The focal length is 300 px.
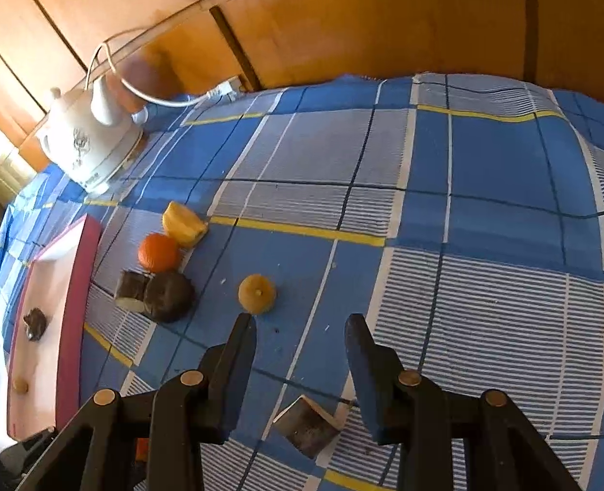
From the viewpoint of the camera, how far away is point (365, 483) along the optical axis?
0.405 ft

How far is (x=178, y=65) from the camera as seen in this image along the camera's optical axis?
1.296ft

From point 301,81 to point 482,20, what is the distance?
0.26 m

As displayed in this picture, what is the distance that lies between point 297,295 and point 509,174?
0.19m

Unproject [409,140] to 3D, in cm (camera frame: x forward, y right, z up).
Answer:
(24.1, 9.6, 9.3)

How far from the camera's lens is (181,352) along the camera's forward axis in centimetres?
20.8

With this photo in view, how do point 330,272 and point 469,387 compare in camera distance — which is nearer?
point 469,387

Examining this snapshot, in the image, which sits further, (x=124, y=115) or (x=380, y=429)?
(x=124, y=115)

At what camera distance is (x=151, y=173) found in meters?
0.36

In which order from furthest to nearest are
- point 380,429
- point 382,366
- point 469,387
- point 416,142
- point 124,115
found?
point 124,115
point 416,142
point 469,387
point 382,366
point 380,429

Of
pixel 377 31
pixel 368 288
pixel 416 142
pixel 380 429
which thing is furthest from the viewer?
pixel 377 31

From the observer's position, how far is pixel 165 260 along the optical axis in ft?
0.77

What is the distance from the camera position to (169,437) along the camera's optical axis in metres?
0.05

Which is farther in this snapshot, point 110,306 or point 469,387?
point 110,306

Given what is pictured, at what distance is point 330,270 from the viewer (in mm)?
205

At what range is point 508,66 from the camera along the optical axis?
0.24 meters

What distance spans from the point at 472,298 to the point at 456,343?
0.03 m

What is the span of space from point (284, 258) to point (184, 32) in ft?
1.25

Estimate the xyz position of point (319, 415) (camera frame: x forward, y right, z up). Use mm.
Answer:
(130, 9, -84)

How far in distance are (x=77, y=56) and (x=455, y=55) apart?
0.70 meters

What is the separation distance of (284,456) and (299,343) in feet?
0.25

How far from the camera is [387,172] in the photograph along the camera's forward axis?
0.23 meters

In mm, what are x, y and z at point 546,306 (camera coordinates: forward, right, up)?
(138, 154, -39)
